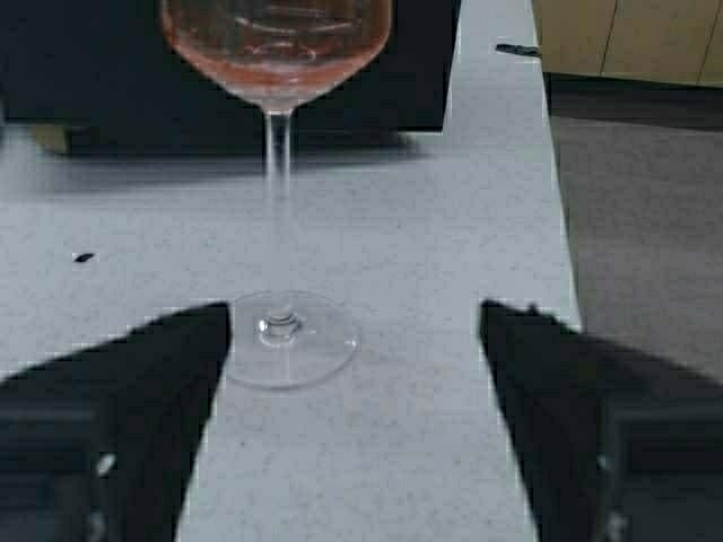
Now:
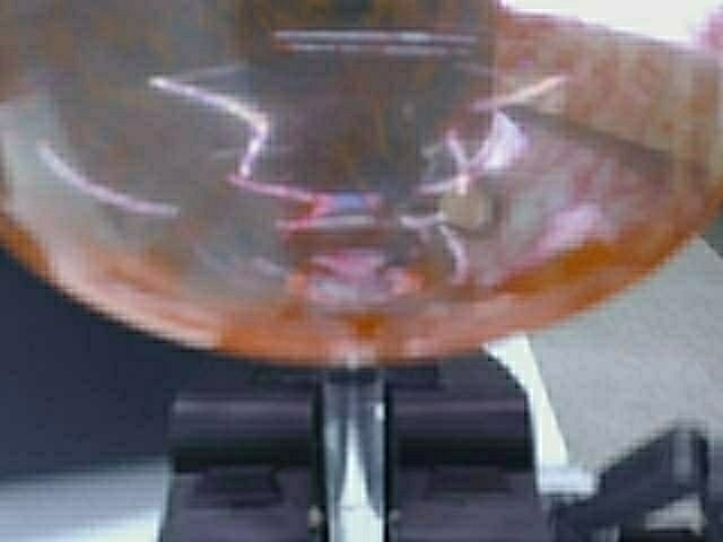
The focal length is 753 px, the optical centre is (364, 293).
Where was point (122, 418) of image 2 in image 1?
[199, 103]
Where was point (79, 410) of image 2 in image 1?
[167, 92]
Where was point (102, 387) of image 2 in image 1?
[183, 74]
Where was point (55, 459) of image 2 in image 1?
[151, 135]
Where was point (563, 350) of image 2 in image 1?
[655, 239]
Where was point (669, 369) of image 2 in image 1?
out of view
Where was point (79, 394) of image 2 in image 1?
[167, 78]
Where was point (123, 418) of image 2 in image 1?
[199, 103]
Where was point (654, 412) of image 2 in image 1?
out of view
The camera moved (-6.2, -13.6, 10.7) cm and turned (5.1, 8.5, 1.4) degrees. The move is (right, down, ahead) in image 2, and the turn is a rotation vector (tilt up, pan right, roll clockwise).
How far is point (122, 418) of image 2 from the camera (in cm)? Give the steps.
Same point in image 1: (199, 103)
Lens distortion: small
Corrected for the turn = (199, 103) rotated by (-5.1, -8.5, -1.4) degrees = (77, 172)
Disparity in y = 172 - 418 = -246 px
Pixels from centre = 172 - 293 = -121 px
Depth = (focal length * move down - pixels from centre * move ahead) / disparity = (753 * (-13.6) - (-121) * 10.7) / (-246) = (-10240.8 - (-1294.7)) / (-246) = -8946.1 / (-246) = 36.4 cm
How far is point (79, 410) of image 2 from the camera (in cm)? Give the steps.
Same point in image 1: (167, 92)
Lens distortion: small
Corrected for the turn = (167, 92) rotated by (-5.1, -8.5, -1.4) degrees = (43, 160)
Disparity in y = 160 - 410 = -250 px
Pixels from centre = 160 - 293 = -133 px
Depth = (focal length * move down - pixels from centre * move ahead) / disparity = (753 * (-13.6) - (-133) * 10.7) / (-250) = (-10240.8 - (-1423.1)) / (-250) = -8817.7 / (-250) = 35.3 cm
